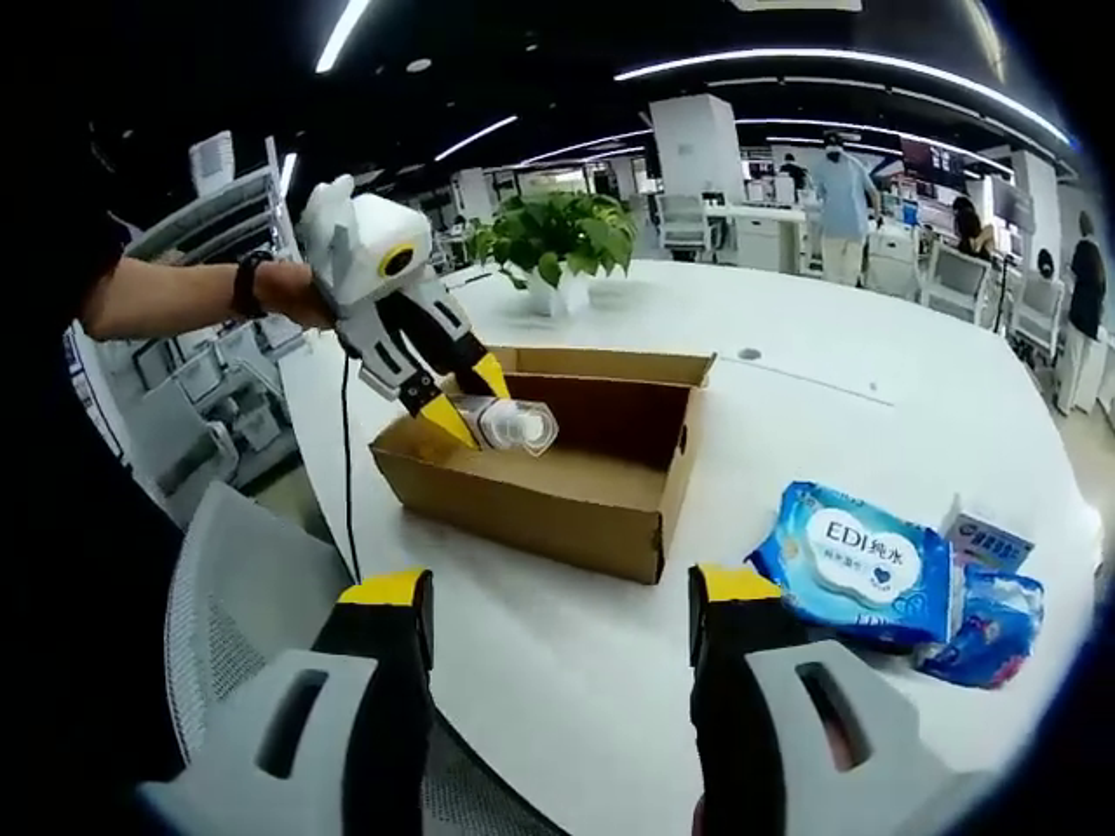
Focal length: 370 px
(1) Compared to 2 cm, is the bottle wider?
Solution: Yes.
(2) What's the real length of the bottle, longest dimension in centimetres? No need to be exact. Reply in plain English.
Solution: It measures roughly 6 cm.
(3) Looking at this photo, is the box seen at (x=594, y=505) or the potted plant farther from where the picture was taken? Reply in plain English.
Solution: The potted plant is more distant.
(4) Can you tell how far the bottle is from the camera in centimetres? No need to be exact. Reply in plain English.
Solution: Somewhere near 23 cm.
